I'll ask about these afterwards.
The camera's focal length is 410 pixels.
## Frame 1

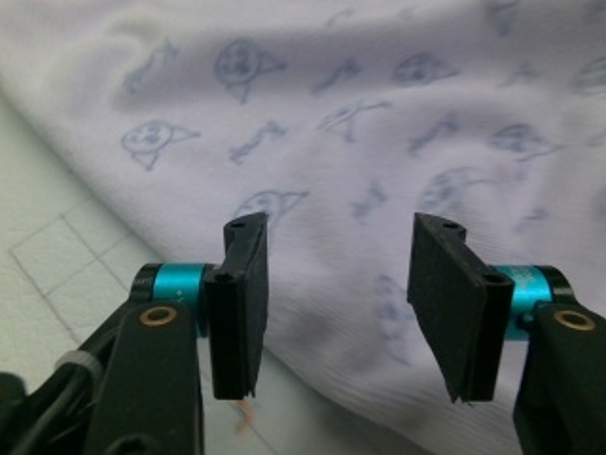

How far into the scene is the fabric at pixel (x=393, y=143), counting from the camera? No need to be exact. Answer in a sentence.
The fabric at pixel (x=393, y=143) is at a depth of 16 cm.

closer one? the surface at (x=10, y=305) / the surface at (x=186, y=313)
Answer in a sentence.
Between the surface at (x=10, y=305) and the surface at (x=186, y=313), the lens is nearest to the surface at (x=186, y=313).

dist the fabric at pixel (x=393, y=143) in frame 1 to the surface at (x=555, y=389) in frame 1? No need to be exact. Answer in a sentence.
The direct distance between the fabric at pixel (x=393, y=143) in frame 1 and the surface at (x=555, y=389) in frame 1 works out to 12 cm.

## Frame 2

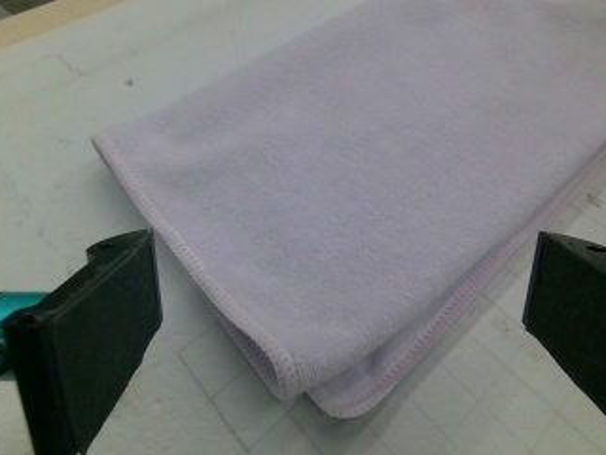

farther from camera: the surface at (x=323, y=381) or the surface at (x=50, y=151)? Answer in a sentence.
Comparing the surface at (x=323, y=381) with the surface at (x=50, y=151), the object at greater depth is the surface at (x=50, y=151).

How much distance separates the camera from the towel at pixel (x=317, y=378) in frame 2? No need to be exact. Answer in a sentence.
The picture puts the towel at pixel (x=317, y=378) in frame 2 at a depth of 15 cm.

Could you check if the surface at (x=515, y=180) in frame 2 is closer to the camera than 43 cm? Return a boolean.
true

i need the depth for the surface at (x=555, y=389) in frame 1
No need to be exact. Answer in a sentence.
The depth of the surface at (x=555, y=389) in frame 1 is 6 cm.

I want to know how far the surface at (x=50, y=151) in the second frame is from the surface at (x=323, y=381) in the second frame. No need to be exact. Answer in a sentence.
The Euclidean distance from the surface at (x=50, y=151) in the second frame to the surface at (x=323, y=381) in the second frame measures 20 cm.

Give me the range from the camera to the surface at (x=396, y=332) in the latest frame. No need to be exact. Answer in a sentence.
The camera's distance to the surface at (x=396, y=332) in the latest frame comes out to 17 cm.

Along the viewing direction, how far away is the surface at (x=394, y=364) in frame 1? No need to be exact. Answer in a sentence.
The camera sees the surface at (x=394, y=364) in frame 1 at a depth of 10 cm.

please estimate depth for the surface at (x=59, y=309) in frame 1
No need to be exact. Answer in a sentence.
Seen from the camera, the surface at (x=59, y=309) in frame 1 lies at a depth of 13 cm.

